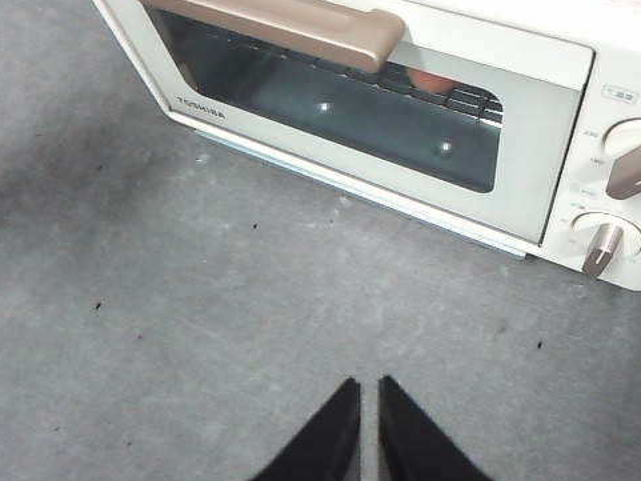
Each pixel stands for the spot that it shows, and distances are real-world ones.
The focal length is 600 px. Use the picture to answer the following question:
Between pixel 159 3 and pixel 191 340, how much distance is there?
0.215 meters

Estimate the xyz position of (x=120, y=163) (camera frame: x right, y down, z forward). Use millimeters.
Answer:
(-161, -62, 503)

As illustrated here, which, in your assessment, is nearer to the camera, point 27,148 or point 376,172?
point 376,172

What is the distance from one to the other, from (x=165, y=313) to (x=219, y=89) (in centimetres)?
17.3

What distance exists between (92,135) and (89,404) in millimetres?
232

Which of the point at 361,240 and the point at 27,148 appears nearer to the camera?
the point at 361,240

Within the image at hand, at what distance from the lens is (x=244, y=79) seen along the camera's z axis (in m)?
0.489

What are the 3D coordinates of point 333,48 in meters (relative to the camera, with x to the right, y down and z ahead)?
(0.006, -0.082, 0.259)

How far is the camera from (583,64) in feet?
0.750

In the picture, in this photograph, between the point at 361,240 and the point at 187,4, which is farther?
the point at 361,240

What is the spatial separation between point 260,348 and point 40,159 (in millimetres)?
263

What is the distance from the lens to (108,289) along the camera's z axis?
446mm

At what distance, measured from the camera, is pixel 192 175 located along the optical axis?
48.3cm

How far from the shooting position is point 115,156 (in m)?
0.507

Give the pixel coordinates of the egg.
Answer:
[424, 75]

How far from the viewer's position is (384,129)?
44.3 centimetres

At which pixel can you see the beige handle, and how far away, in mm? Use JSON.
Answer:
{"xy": [269, 15], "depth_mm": 273}

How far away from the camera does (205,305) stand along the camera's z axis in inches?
16.74

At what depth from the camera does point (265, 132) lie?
43.4cm
